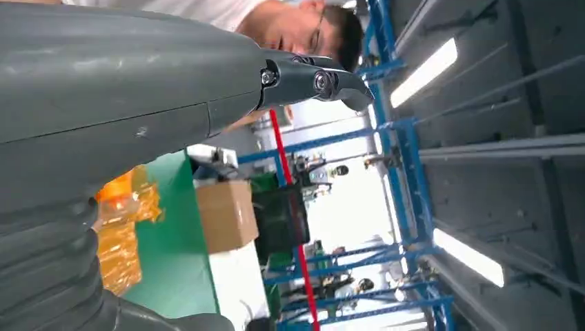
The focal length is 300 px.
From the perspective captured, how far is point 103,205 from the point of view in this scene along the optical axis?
0.480 meters
